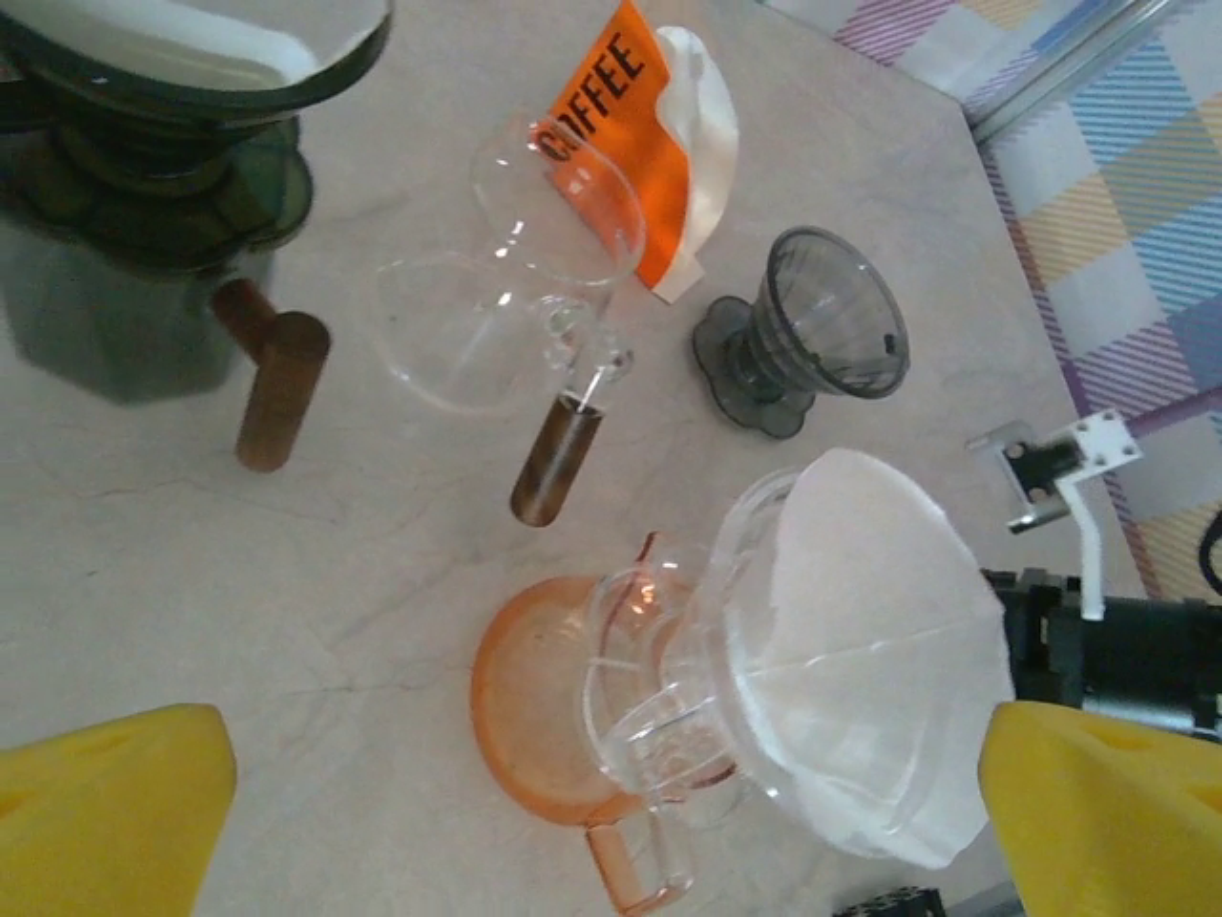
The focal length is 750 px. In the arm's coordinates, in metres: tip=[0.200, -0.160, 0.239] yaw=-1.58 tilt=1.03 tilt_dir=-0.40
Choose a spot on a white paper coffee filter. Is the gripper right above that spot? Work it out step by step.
White paper coffee filter: at (869, 660)
Going straight down, the gripper lands at: (268, 802)
Error right in the picture ≈ 0.096 m
Error up in the picture ≈ 0.027 m
Picture right, in the arm's axes = (cos(yaw), sin(yaw)) = (cos(-1.58), sin(-1.58)) = (-0.009, -1.000)
Picture up, in the arm's axes = (-sin(yaw), cos(yaw)) = (1.000, -0.009)
Move = error right × picture right + error up × picture up = 0.096 × (-0.009, -1.000) + 0.027 × (1.000, -0.009) = (0.026, -0.096) m
New position = tip + move = (0.200, -0.160) + (0.026, -0.096) = (0.226, -0.256) m
Distance to move = √(0.026² + (-0.096)²) = 0.099 m
Lined up (within 0.02 m)? 0.099 ≥ 0.02, so no
